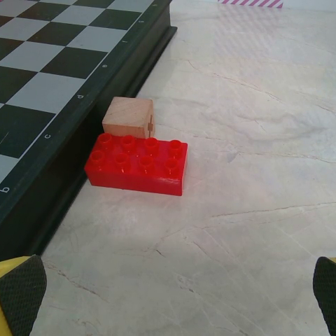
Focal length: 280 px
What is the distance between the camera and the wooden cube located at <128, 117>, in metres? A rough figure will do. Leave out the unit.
0.19
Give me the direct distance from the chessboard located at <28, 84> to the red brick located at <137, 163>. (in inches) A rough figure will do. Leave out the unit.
4
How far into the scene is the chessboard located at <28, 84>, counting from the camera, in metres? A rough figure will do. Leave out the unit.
0.20
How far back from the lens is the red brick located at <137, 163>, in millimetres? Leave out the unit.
180
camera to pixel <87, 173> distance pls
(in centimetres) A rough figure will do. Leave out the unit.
18
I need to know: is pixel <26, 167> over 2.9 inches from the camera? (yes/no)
yes
